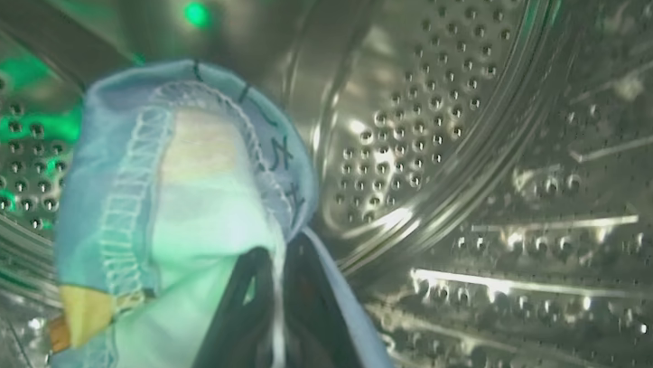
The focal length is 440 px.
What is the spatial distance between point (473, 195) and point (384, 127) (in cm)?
9.2

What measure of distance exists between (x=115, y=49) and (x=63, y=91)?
4.5 cm

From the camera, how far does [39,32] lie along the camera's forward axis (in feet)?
0.86

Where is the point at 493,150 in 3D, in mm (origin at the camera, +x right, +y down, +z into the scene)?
(125, -25, 347)

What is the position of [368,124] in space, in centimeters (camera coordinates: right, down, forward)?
(2.9, -4.1, 31.8)

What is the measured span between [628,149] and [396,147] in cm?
14.6

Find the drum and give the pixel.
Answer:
(452, 77)

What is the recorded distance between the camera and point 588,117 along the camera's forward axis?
0.32 meters

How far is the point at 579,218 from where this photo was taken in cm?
31.4

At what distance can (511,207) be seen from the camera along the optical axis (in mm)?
344

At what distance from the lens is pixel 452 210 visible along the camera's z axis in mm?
357

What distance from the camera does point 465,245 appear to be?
0.35 metres

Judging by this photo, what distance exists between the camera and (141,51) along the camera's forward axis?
0.887 ft

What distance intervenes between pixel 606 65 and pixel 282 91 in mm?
216

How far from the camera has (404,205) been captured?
13.77 inches
